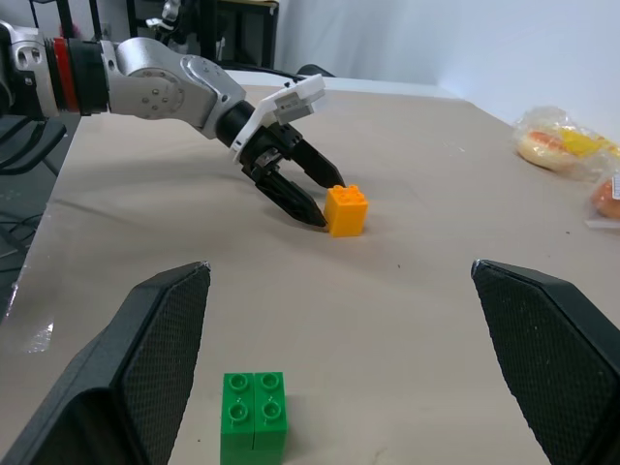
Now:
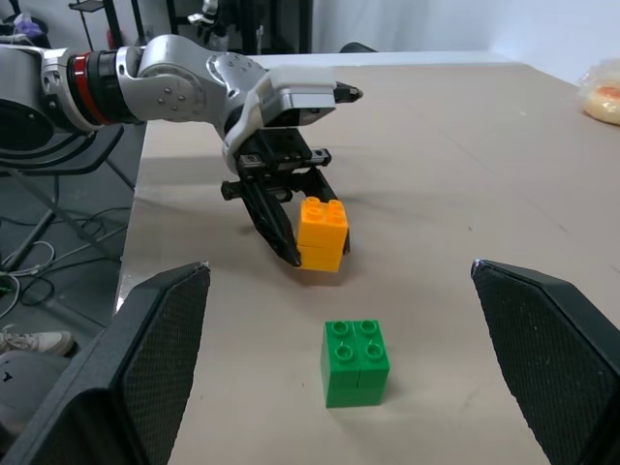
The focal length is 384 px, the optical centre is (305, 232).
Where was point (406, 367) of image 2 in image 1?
[321, 413]
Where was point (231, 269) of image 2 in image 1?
hidden
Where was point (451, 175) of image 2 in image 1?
[390, 207]
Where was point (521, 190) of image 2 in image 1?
[455, 226]
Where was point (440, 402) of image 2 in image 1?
[351, 453]
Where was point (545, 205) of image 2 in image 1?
[476, 243]
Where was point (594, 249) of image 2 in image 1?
hidden
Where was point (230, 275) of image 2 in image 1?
hidden
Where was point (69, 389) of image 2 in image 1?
on the gripper
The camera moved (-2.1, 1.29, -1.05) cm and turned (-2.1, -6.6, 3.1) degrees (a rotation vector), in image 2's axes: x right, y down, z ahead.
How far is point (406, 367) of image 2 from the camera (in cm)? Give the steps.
Match in image 1: (321, 413)
Lens distortion: small
With the camera's turn undone = (321, 413) rotated by (2.1, 6.6, -3.1) degrees = (374, 396)
Parallax in x = 374 − 406 = -32 px
Pixels from centre = 374 − 305 = 69 px
Depth = (focal length × move right − pixels from centre × move ahead) ÷ parallax = (384 × (-2.1) − 69 × (-1.05)) ÷ (-32) = (-806.4 − (-72.45)) ÷ (-32) = -733.95 ÷ (-32) = 22.9 cm
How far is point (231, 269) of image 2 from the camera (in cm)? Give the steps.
Match in image 1: hidden, so can't triangulate
Estimated depth ≈ 28.8 cm
